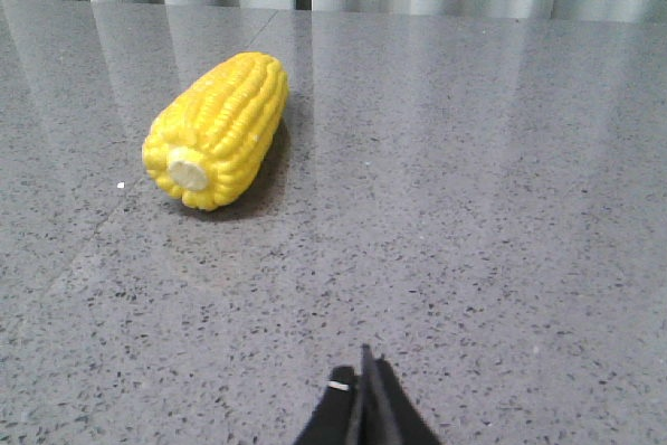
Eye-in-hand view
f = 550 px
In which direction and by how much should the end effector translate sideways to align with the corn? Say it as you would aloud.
seven centimetres to the left
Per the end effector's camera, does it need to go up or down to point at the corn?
up
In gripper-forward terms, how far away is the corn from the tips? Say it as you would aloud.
fifteen centimetres
